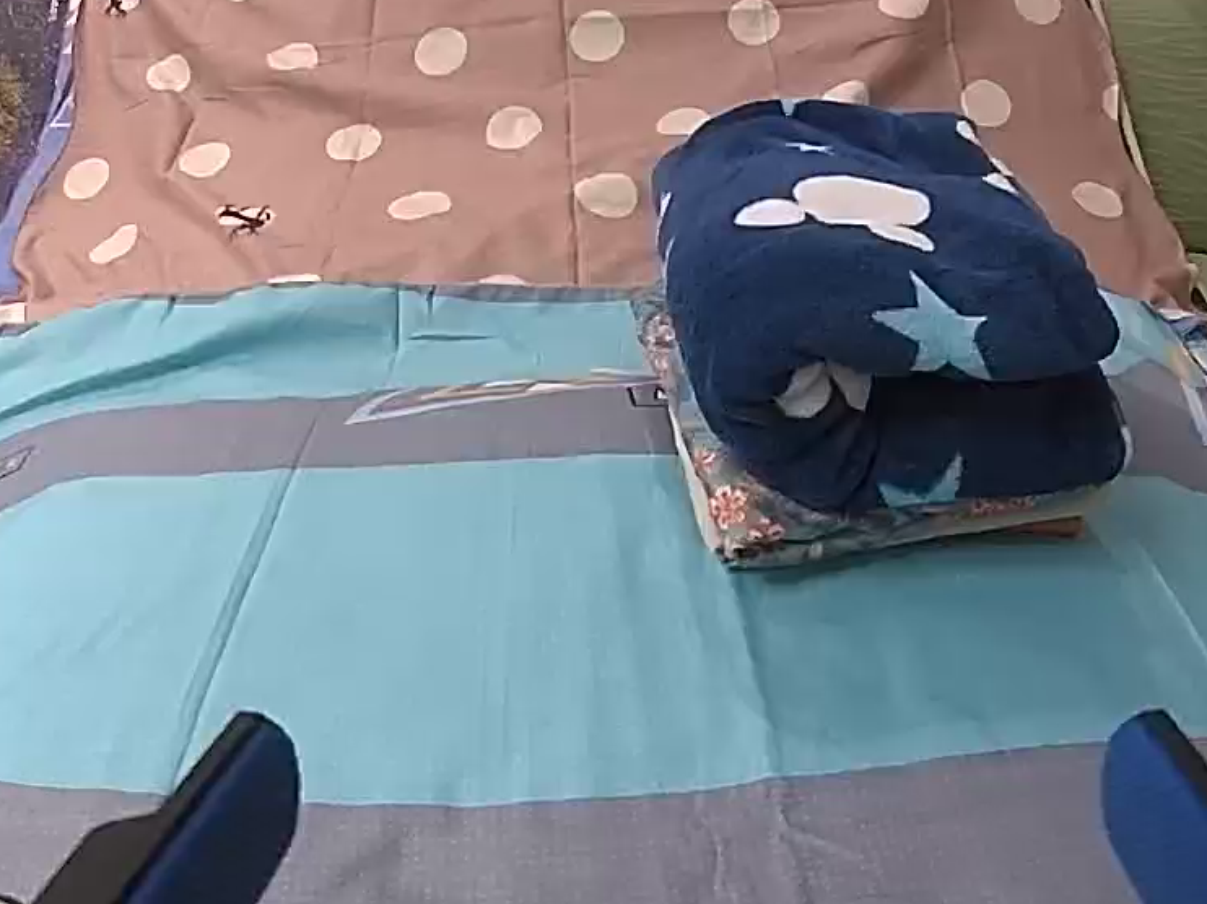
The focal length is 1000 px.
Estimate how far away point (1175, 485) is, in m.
0.62
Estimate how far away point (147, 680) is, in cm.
40.2
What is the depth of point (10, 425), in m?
0.72
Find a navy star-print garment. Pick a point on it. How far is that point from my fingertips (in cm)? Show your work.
Where the fingertips would meet: at (704, 716), depth ~ 12.9 cm
Navy star-print garment: at (888, 332), depth ~ 39.9 cm
Ahead = object depth - fingertip depth = 39.9 - 12.9 = 27.0 cm
Right of the fingertips ~ 7.7 cm
Down from the fingertips ~ -8.0 cm
Distance = sqrt(ahead**2 + right**2 + down**2) = sqrt(27.0**2 + 7.7**2 + (-8.0)**2) = 29.2 cm
